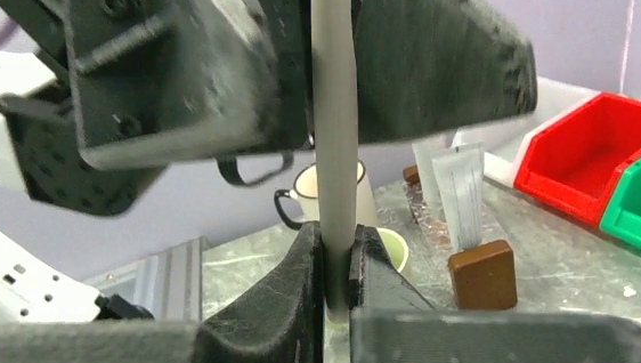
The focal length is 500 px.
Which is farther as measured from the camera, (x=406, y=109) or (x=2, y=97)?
(x=2, y=97)

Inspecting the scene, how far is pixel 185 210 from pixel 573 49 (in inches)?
24.57

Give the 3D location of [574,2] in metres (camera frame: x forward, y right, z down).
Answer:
(0.681, 0.368, -0.259)

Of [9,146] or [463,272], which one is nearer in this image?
[9,146]

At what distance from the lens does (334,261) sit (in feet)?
0.36

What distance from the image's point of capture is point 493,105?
0.10m

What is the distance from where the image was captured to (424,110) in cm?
11.1

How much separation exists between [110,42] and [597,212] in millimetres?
525

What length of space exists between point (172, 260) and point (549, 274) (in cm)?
49.5

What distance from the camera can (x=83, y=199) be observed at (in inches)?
10.23

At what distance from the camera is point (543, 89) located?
692mm

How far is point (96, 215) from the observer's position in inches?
10.40

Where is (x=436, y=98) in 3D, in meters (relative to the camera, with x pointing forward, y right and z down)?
(0.107, 0.026, -0.018)

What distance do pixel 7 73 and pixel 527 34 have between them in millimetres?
646

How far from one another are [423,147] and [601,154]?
0.29 m

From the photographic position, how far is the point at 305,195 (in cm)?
58.7

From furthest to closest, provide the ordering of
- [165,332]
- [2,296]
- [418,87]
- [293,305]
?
[2,296] > [418,87] > [293,305] > [165,332]

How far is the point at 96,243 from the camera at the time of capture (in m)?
0.72

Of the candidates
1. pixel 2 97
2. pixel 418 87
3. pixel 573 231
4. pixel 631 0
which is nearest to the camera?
pixel 418 87

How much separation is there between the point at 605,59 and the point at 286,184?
1.754 ft

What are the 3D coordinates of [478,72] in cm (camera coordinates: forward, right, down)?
(9.6, 3.2, -2.2)

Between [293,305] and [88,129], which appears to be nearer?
[293,305]

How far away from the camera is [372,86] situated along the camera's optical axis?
0.12 meters
